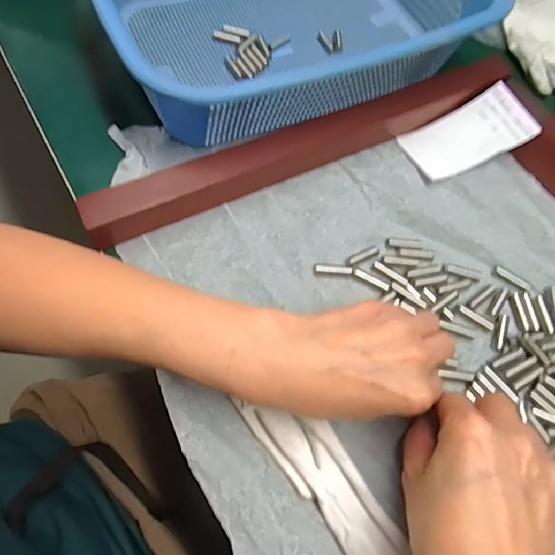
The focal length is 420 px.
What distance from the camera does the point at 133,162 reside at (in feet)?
1.06

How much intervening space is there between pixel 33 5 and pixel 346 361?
47.7 centimetres

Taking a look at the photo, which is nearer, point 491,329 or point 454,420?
point 454,420

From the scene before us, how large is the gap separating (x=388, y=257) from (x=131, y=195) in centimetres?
20.1

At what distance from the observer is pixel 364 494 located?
27.2 cm

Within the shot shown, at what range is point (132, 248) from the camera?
312mm

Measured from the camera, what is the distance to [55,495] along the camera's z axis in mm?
328

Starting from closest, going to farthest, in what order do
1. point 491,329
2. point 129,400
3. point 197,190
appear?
point 197,190
point 491,329
point 129,400

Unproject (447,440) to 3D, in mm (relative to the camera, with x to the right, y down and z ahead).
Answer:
(83, 80, 233)

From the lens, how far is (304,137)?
0.33 m

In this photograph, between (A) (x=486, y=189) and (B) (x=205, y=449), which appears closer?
(B) (x=205, y=449)

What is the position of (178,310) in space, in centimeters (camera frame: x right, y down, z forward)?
(-5.4, 1.7, 22.9)

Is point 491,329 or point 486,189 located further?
point 486,189

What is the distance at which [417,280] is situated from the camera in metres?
0.34

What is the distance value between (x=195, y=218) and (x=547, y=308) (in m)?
0.27

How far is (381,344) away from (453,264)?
14.0 centimetres

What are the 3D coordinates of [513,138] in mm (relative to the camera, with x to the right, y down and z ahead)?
(203, -122, 376)

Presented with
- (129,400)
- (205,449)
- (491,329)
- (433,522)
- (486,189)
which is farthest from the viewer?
(129,400)

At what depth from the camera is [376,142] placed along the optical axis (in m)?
0.39

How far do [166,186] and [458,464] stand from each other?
234mm

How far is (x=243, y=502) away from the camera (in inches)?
10.20

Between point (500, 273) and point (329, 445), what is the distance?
7.62 inches

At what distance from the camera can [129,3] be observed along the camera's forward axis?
38.2 cm
